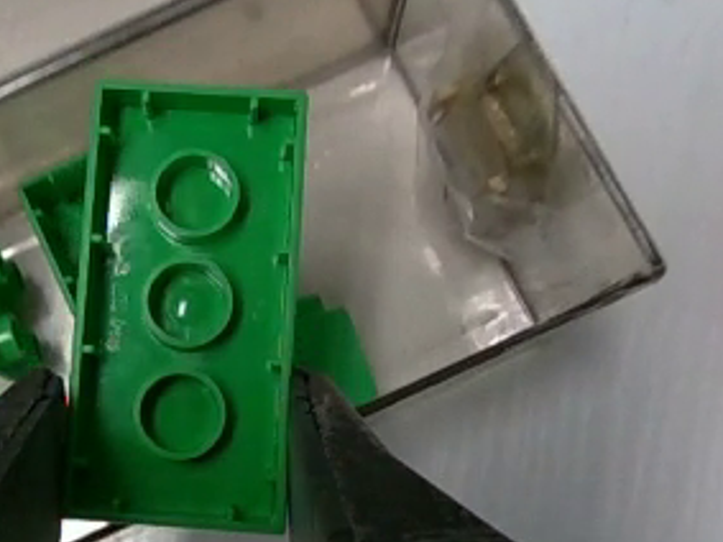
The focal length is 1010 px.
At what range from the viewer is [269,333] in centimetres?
14.7

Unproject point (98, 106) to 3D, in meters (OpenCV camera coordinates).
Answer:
(-0.039, -0.025, 0.146)

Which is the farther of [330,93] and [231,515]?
[330,93]

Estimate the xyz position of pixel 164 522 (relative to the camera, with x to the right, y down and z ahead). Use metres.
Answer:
(-0.028, 0.035, 0.138)

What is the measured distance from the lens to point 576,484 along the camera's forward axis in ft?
0.738

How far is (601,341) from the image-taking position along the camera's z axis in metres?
0.232

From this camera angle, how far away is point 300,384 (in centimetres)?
13.7

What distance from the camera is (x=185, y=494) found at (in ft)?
0.461

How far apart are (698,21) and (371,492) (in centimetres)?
19.0

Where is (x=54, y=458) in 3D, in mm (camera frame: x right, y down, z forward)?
(-40, 25, 127)

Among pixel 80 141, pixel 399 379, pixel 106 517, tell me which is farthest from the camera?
pixel 399 379

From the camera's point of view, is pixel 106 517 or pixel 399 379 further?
pixel 399 379

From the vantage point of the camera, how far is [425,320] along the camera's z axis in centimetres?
22.9

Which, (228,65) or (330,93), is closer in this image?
(228,65)

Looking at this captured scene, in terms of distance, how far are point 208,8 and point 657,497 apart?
0.140 metres

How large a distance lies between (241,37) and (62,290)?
64 millimetres

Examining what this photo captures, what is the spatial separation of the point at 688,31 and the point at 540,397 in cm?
9.5

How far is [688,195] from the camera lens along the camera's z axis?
0.791 ft

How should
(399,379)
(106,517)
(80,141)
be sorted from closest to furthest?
(106,517), (80,141), (399,379)

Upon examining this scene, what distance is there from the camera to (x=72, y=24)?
0.238m

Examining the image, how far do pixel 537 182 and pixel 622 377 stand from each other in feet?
0.207

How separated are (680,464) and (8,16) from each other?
187 mm

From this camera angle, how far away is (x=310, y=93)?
0.783 ft
